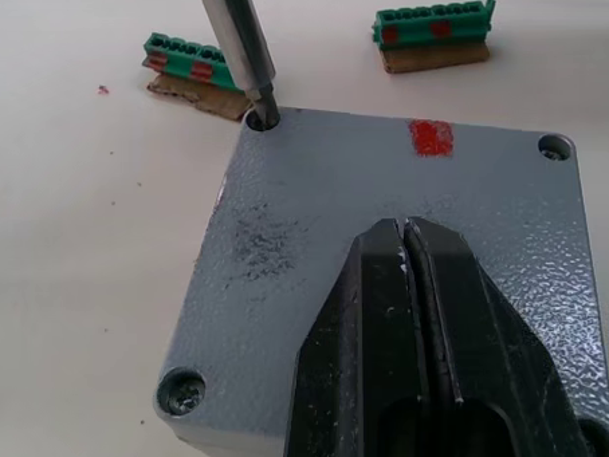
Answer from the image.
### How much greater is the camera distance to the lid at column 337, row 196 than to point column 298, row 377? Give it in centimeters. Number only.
3.0

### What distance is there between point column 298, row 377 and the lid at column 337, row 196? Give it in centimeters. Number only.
4.0

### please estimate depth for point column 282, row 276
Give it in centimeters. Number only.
9.2

